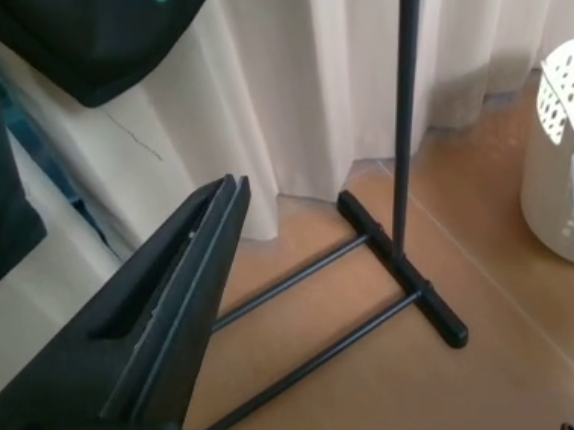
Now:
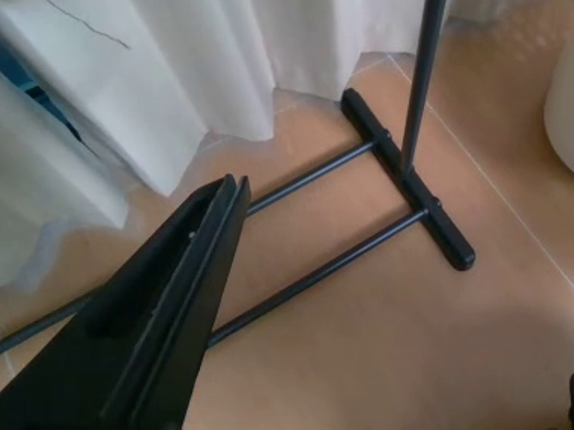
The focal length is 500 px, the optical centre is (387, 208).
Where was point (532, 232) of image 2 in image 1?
[520, 307]
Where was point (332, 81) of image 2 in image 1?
[328, 183]
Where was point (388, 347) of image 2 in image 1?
[391, 426]
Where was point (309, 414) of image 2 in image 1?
out of view
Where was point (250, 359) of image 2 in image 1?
out of view
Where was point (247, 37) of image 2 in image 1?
[254, 147]
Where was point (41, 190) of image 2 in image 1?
[71, 287]
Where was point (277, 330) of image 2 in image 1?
[283, 415]
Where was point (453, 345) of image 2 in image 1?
[454, 421]
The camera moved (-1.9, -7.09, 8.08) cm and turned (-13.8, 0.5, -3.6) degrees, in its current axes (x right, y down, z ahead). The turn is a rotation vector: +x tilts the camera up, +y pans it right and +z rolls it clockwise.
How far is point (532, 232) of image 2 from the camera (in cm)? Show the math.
In image 1: (520, 307)
Lens distortion: small
Corrected for the turn = (520, 307) rotated by (13.8, -0.5, 3.6) degrees = (510, 193)
Shift in y = 193 - 232 = -39 px
Pixels from centre = 193 - 208 = -15 px
Depth = (focal length * move down - pixels from centre * move ahead) / shift = (500 * (-7.09) - (-15) * 8.08) / (-39) = (-3545 - (-121.2)) / (-39) = -3423.8 / (-39) = 87.8 cm
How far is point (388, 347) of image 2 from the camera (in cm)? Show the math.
In image 1: (391, 426)
Lens distortion: small
Corrected for the turn = (391, 426) rotated by (13.8, -0.5, 3.6) degrees = (377, 294)
Shift in y = 294 - 347 = -53 px
Pixels from centre = 294 - 208 = 86 px
Depth = (focal length * move down - pixels from centre * move ahead) / shift = (500 * (-7.09) - 86 * 8.08) / (-53) = (-3545 - 694.88) / (-53) = -4239.88 / (-53) = 80.0 cm
